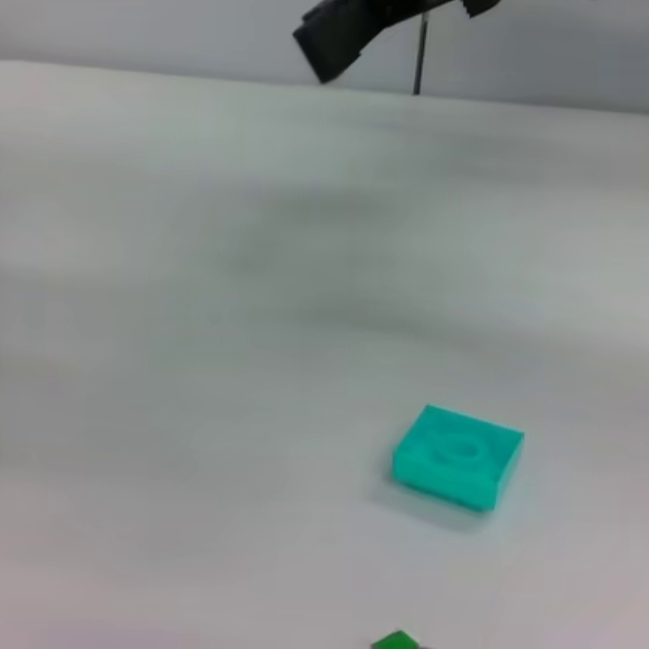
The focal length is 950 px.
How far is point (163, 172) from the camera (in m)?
0.556
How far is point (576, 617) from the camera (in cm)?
24.1
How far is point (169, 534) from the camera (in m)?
0.265
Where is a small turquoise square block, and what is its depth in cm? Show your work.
Pixel: (457, 457)
Endpoints: (405, 437), (509, 475)
Apparent size = √((509 - 405)² + (475 - 437)²) = 111 px
True size ≈ 3.1 cm
Depth = focal length · true size / apparent size = 950 · 3.1 / 111 = 26.5 cm
